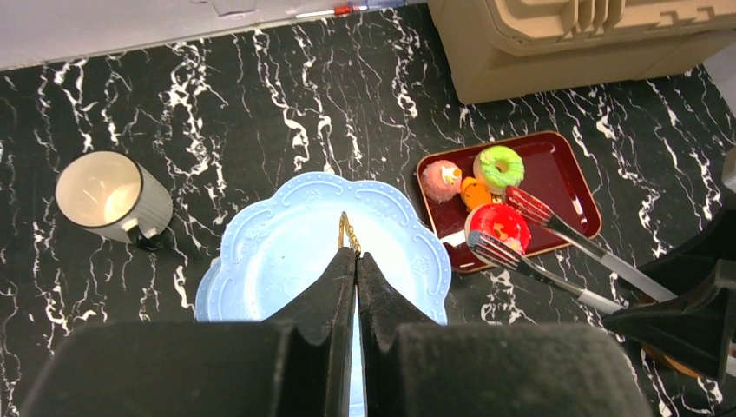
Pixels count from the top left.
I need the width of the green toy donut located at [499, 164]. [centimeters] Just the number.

6.8

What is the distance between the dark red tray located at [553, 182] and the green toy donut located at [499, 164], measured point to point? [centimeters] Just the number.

9.5

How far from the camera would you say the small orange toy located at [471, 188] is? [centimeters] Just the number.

50.6

